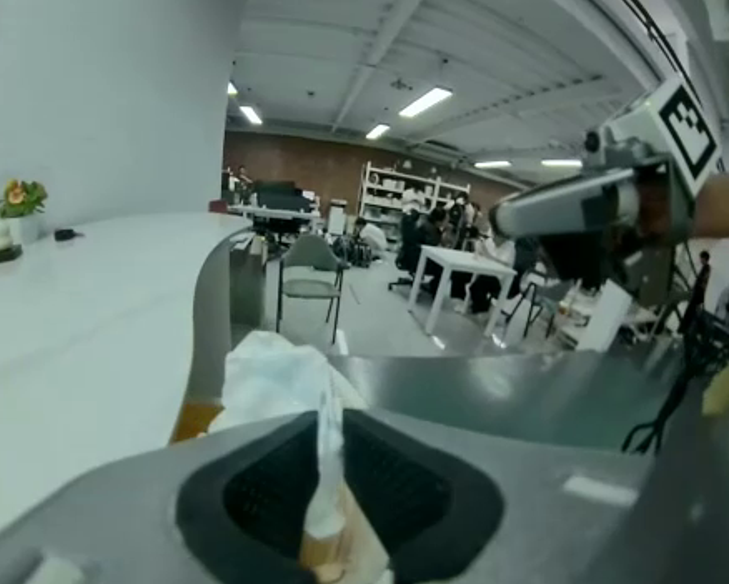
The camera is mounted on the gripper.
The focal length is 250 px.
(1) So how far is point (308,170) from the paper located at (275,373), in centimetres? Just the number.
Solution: 515.2
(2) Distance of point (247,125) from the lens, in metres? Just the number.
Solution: 4.030
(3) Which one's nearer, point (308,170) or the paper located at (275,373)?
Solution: paper located at (275,373)
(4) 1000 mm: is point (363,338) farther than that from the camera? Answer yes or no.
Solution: yes
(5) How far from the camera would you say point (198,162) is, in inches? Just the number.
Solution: 48.6
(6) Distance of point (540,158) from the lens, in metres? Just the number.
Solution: 4.251
